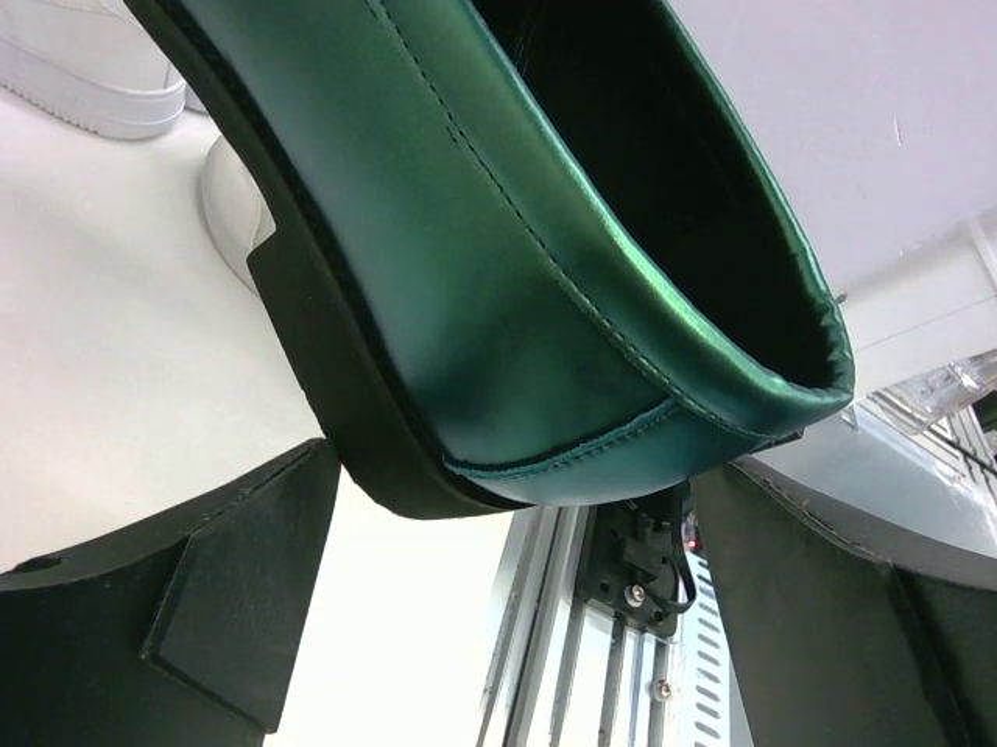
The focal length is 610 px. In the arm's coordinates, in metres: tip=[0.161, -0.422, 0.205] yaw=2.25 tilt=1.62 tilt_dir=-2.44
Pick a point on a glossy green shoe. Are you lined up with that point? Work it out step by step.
Glossy green shoe: at (541, 287)
Spot straight below the gripper: (317, 670)
Error right in the image ≈ -0.024 m, after correcting for the viewing angle (in raw pixels, the point is right of the landing spot)
Error up in the image ≈ -0.013 m, after correcting for the viewing angle (in raw pixels, the point is above the landing spot)
Image right, in the arm's axes = (cos(yaw), sin(yaw)) = (cos(2.25), sin(2.25)) = (-0.628, 0.778)
Image up, in the arm's axes = (-sin(yaw), cos(yaw)) = (-0.778, -0.628)
Move = error right × image right + error up × image up = -0.024 × (-0.628, 0.778) + (-0.013) × (-0.778, -0.628) = (0.025, -0.011) m
Target = tip + move = (0.161, -0.422) + (0.025, -0.011) = (0.186, -0.433) m
Distance to move = √(0.025² + (-0.011)²) = 0.027 m
Lined up (within 0.02 m)? 0.027 ≥ 0.02, so no
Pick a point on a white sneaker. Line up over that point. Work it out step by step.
White sneaker: at (78, 58)
Spot straight below the gripper: (317, 670)
Error right in the image ≈ -0.221 m
Error up in the image ≈ 0.282 m
Image right, in the arm's axes = (cos(yaw), sin(yaw)) = (cos(2.25), sin(2.25)) = (-0.628, 0.778)
Image up, in the arm's axes = (-sin(yaw), cos(yaw)) = (-0.778, -0.628)
Move = error right × image right + error up × image up = -0.221 × (-0.628, 0.778) + 0.282 × (-0.778, -0.628) = (-0.081, -0.349) m
Target = tip + move = (0.161, -0.422) + (-0.081, -0.349) = (0.080, -0.771) m
Distance to move = √((-0.081)² + (-0.349)²) = 0.358 m
Already lined up (within 0.02 m)? 0.358 ≥ 0.02, so no
